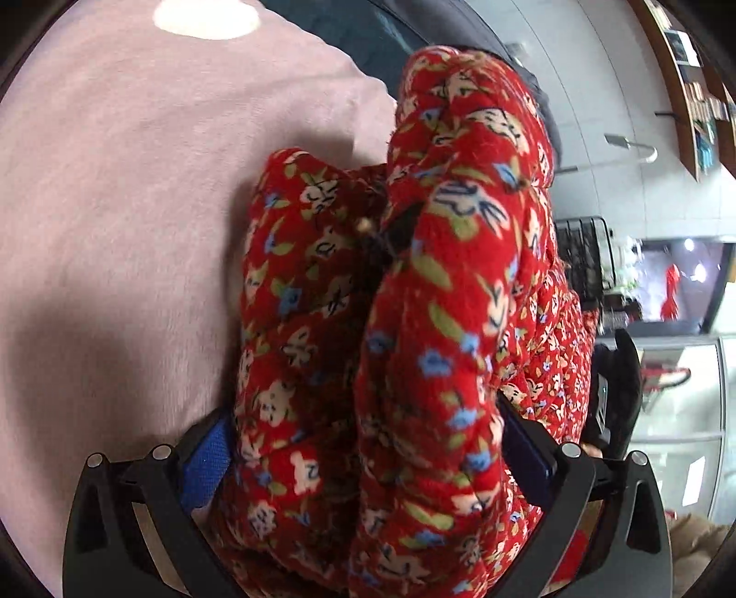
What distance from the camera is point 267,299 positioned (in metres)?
0.091

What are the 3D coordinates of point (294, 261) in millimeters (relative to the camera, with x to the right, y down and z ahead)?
(-24, -16, 92)

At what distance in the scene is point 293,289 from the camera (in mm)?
91

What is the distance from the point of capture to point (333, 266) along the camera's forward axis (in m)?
0.091

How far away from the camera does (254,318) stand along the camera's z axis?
92 mm

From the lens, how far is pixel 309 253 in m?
0.092

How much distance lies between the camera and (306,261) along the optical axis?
92 millimetres

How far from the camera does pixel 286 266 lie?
0.301 feet

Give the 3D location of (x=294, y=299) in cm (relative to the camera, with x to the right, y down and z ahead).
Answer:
(-2.4, -0.3, 9.1)

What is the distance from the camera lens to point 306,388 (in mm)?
82

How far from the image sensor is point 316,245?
92 millimetres
